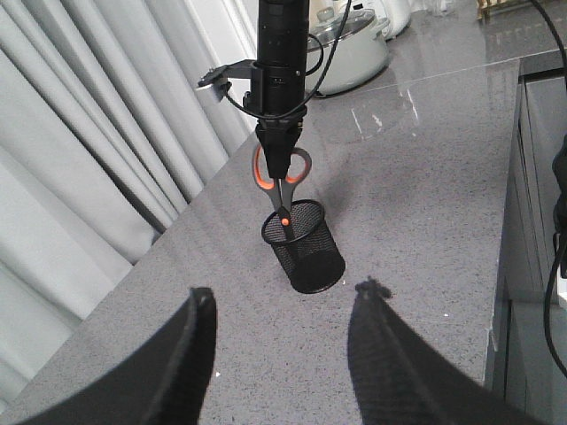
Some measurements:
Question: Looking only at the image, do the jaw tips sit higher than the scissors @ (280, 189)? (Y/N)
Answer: N.

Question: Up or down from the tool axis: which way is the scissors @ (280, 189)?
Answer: Down.

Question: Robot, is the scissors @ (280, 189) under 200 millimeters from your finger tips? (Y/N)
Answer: N.

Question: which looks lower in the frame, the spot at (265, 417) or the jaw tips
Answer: The spot at (265, 417).

